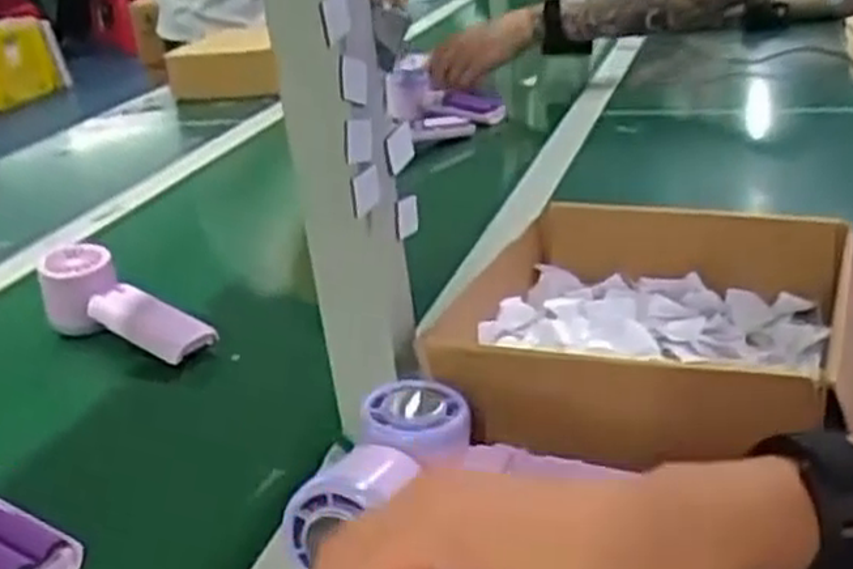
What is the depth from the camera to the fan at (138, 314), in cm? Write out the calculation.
Edges: (40, 257), (181, 363)
True size parallel to the image plane ≈ 13.3 cm
Apparent size = √((181 − 40)² + (363 − 257)²) = 176 px
Focal length ≈ 940 px
Distance = focal length × true size / apparent size = 940 × 13.3 / 176 = 71.0 cm
